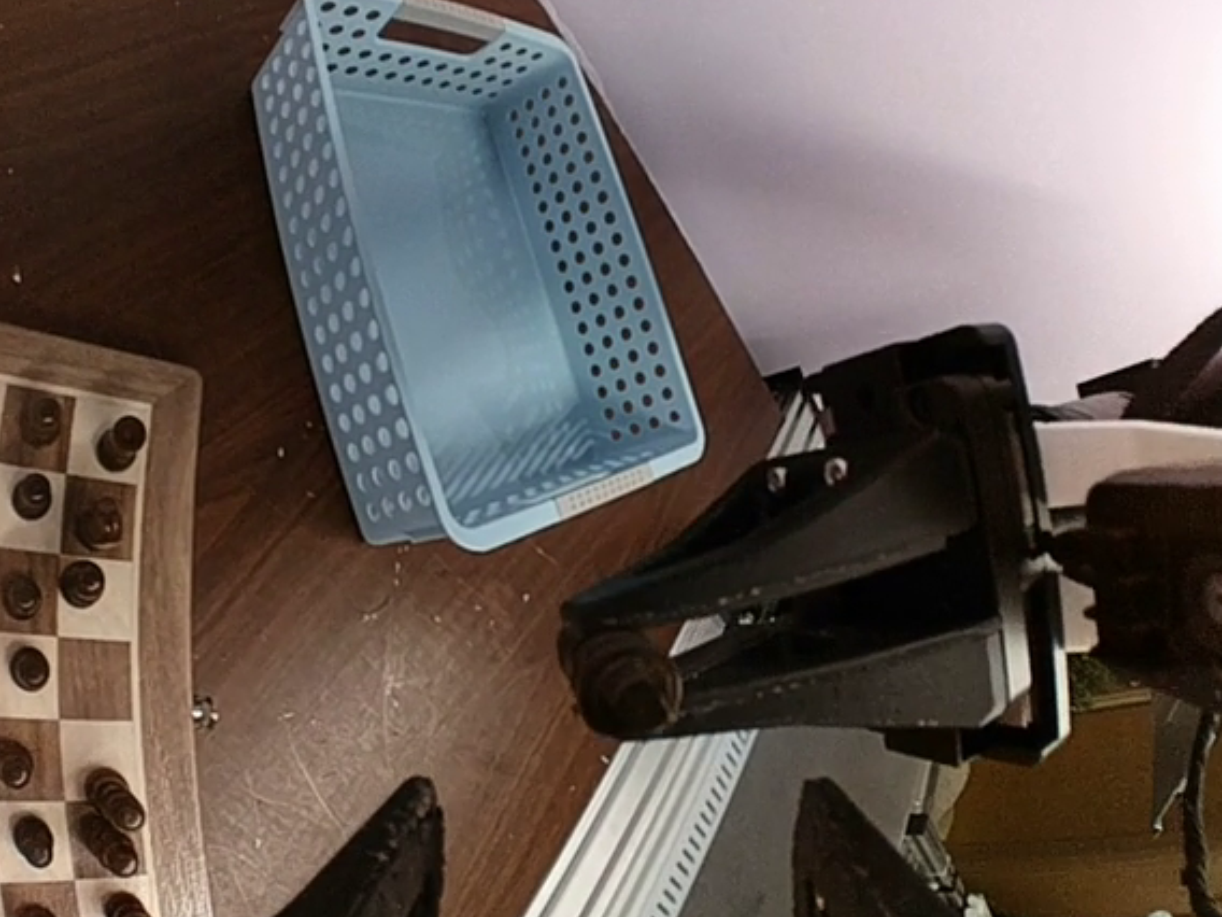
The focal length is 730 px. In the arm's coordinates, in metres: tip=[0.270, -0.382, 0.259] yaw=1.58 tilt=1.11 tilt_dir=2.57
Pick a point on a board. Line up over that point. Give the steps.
Board: pixel (112, 704)
Where the gripper would land: (189, 735)
Gap right in the image ≈ -0.033 m
Gap up in the image ≈ 0.006 m
Image right, in the arm's axes = (cos(yaw), sin(yaw)) = (cos(1.58), sin(1.58)) = (-0.009, 1.000)
Image up, in the arm's axes = (-sin(yaw), cos(yaw)) = (-1.000, -0.009)
Move = gap right * image right + gap up * image up = -0.033 * (-0.009, 1.000) + 0.006 * (-1.000, -0.009) = (-0.006, -0.033) m
New position = tip + move = (0.270, -0.382) + (-0.006, -0.033) = (0.264, -0.415) m
Length of the move = sqrt((-0.006)^2 + (-0.033)^2) = 0.034 m
Lined up to begin with (within 0.02 m)? 0.034 >= 0.02, so no
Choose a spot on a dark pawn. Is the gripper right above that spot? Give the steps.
Dark pawn: pixel (117, 450)
Where the gripper would land: (189, 735)
Gap right in the image ≈ -0.053 m
Gap up in the image ≈ 0.095 m
Image right, in the arm's axes = (cos(yaw), sin(yaw)) = (cos(1.58), sin(1.58)) = (-0.009, 1.000)
Image up, in the arm's axes = (-sin(yaw), cos(yaw)) = (-1.000, -0.009)
Move = gap right * image right + gap up * image up = -0.053 * (-0.009, 1.000) + 0.095 * (-1.000, -0.009) = (-0.095, -0.054) m
New position = tip + move = (0.270, -0.382) + (-0.095, -0.054) = (0.175, -0.436) m
Length of the move = sqrt((-0.095)^2 + (-0.054)^2) = 0.109 m
Lined up (within 0.02 m)? 0.109 >= 0.02, so no
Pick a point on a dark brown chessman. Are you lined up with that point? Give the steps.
Dark brown chessman: pixel (108, 795)
Where the gripper would land: (189, 735)
Gap right in the image ≈ -0.037 m
Gap up in the image ≈ -0.025 m
Image right, in the arm's axes = (cos(yaw), sin(yaw)) = (cos(1.58), sin(1.58)) = (-0.009, 1.000)
Image up, in the arm's axes = (-sin(yaw), cos(yaw)) = (-1.000, -0.009)
Move = gap right * image right + gap up * image up = -0.037 * (-0.009, 1.000) + (-0.025) * (-1.000, -0.009) = (0.025, -0.037) m
New position = tip + move = (0.270, -0.382) + (0.025, -0.037) = (0.295, -0.419) m
Length of the move = sqrt(0.025^2 + (-0.037)^2) = 0.045 m
Lined up (within 0.02 m)? 0.045 >= 0.02, so no
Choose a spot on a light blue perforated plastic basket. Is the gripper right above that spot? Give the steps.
Light blue perforated plastic basket: pixel (504, 386)
Where the gripper would land: (189, 735)
Gap right in the image ≈ 0.159 m
Gap up in the image ≈ 0.220 m
Image right, in the arm's axes = (cos(yaw), sin(yaw)) = (cos(1.58), sin(1.58)) = (-0.009, 1.000)
Image up, in the arm's axes = (-sin(yaw), cos(yaw)) = (-1.000, -0.009)
Move = gap right * image right + gap up * image up = 0.159 * (-0.009, 1.000) + 0.220 * (-1.000, -0.009) = (-0.221, 0.157) m
New position = tip + move = (0.270, -0.382) + (-0.221, 0.157) = (0.049, -0.225) m
Length of the move = sqrt((-0.221)^2 + 0.157^2) = 0.271 m
Lined up (within 0.02 m)? 0.271 >= 0.02, so no
